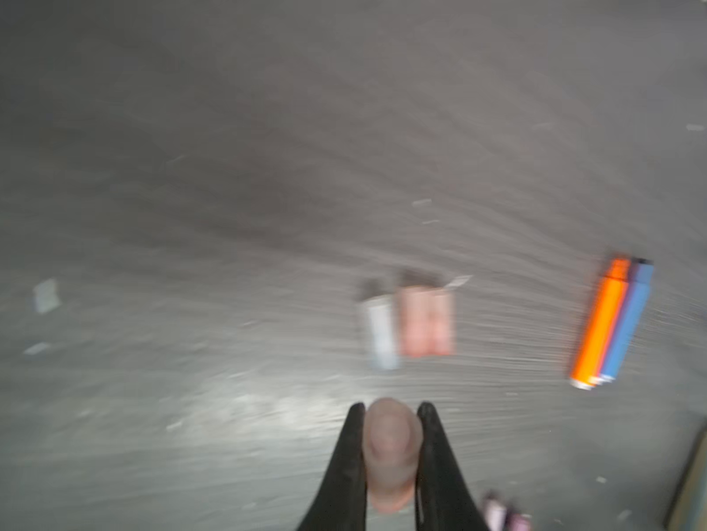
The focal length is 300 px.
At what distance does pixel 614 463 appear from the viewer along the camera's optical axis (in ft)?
1.073

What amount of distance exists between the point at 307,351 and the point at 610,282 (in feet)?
0.898

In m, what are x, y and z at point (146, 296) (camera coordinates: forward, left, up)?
(0.130, 0.081, -0.011)

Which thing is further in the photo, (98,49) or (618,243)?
(618,243)

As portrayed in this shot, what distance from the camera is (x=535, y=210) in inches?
8.03

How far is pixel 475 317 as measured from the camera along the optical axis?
0.200m

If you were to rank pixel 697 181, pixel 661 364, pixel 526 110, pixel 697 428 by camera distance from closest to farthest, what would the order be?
pixel 526 110
pixel 697 181
pixel 661 364
pixel 697 428

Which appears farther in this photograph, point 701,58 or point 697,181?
point 697,181

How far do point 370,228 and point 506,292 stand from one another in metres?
0.119

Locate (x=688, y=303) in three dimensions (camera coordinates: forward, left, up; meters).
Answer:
(0.344, -0.446, -0.049)

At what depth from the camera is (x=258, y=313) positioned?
0.146 m

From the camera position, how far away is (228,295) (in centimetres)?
14.0

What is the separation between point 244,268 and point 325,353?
5.8cm

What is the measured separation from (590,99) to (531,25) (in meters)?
0.081

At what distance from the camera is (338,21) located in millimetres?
135

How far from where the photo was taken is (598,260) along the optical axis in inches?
9.69

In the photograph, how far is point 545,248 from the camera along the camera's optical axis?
21.5 centimetres
